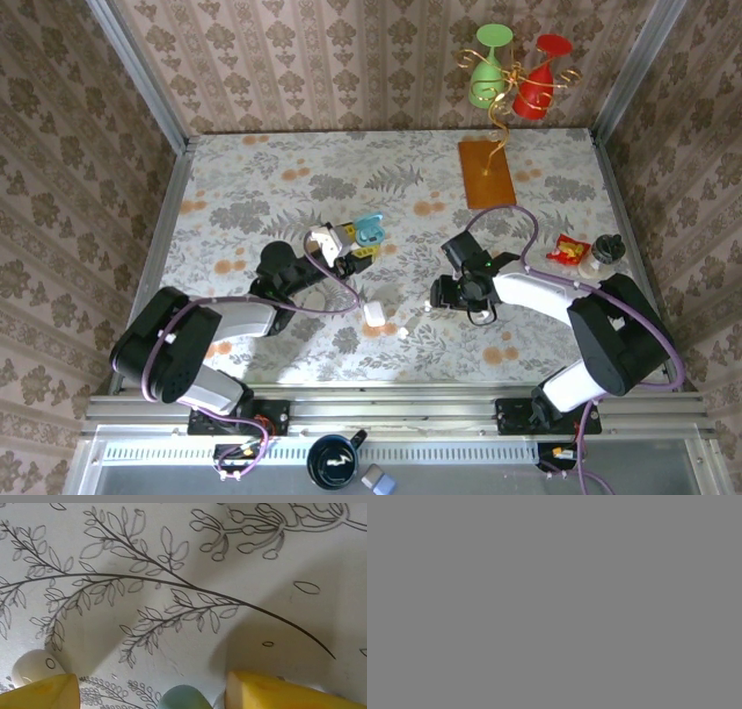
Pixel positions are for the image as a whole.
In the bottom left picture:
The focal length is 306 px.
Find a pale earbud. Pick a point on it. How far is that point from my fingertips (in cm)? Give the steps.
Where the fingertips would meet: pixel (154, 687), depth ≈ 9.3 cm
Pale earbud: pixel (37, 666), depth ≈ 10.2 cm
Forward = object depth - fingertip depth = 10.2 - 9.3 = 0.9 cm
Right of the fingertips ≈ -3.9 cm
Down from the fingertips ≈ -0.4 cm
Straight-line distance = √(forward² + right² + down²) = √(0.9² + (-3.9)² + (-0.4)²) = 4.0 cm
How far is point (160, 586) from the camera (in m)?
0.093
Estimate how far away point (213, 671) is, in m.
0.095
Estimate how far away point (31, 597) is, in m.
0.106
